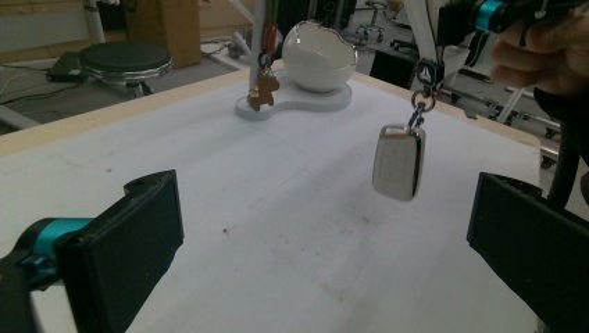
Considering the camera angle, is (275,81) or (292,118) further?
(292,118)

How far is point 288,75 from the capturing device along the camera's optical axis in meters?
0.597

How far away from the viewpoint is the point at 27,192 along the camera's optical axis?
11.33 inches

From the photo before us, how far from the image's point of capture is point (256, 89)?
1.429ft

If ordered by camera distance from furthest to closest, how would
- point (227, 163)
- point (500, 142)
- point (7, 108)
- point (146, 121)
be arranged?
1. point (7, 108)
2. point (500, 142)
3. point (146, 121)
4. point (227, 163)

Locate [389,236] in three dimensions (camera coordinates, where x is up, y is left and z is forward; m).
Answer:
(-0.071, -0.097, 0.307)

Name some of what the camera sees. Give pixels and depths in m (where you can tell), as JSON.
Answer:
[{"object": "metal clasp", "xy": [422, 97]}, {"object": "silver car key fob", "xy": [397, 161], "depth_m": 0.243}, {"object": "small brown charm", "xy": [261, 89], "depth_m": 0.434}]

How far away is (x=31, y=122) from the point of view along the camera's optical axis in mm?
1318

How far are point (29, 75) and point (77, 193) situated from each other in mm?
2148

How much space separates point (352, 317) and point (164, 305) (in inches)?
5.58

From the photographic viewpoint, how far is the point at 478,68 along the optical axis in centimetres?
311.5

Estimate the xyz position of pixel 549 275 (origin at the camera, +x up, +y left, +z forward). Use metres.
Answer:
(-0.025, -0.057, 0.067)

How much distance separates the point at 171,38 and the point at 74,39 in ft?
1.945

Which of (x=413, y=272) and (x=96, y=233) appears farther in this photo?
(x=413, y=272)

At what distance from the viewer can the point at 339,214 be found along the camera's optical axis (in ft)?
1.059

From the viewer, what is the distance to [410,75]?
204.1 centimetres

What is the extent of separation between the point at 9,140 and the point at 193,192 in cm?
26.0

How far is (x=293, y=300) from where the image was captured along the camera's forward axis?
0.238 m
